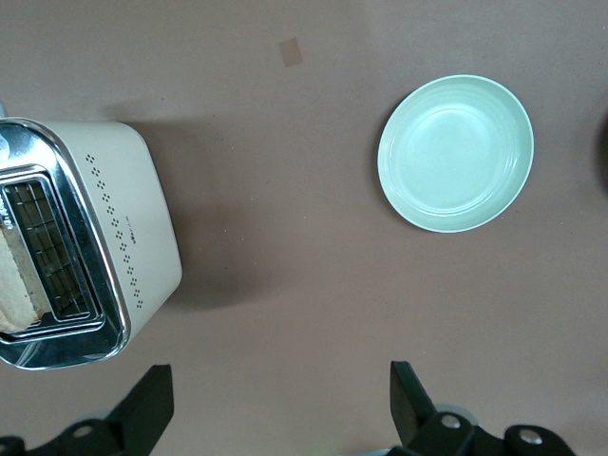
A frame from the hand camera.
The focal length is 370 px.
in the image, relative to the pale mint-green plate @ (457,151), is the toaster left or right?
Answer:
left
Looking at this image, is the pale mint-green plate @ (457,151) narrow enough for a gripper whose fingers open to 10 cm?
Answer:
no
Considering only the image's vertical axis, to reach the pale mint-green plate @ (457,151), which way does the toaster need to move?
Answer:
up
